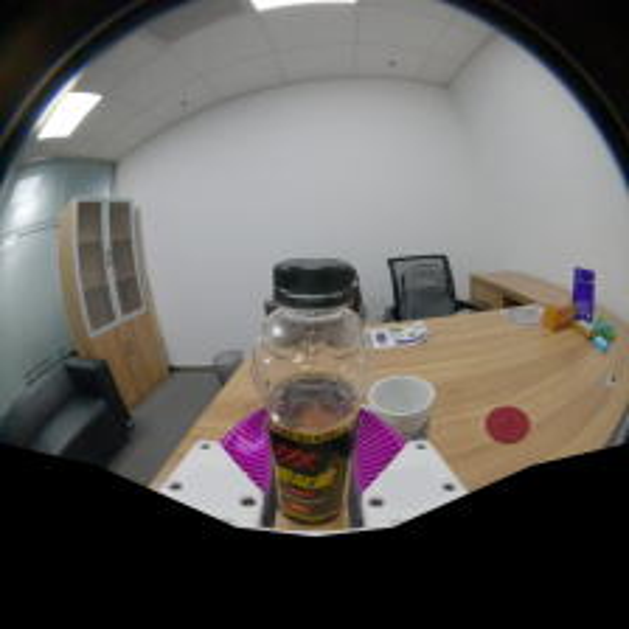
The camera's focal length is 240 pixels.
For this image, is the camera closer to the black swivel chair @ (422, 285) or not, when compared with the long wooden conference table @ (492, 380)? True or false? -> false
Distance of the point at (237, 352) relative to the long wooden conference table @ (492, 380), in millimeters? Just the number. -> 1966
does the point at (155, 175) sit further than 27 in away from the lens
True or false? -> true
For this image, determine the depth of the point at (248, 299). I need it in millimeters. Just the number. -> 1971
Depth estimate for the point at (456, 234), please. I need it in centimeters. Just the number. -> 165.1
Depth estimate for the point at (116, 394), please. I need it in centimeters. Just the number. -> 115.6
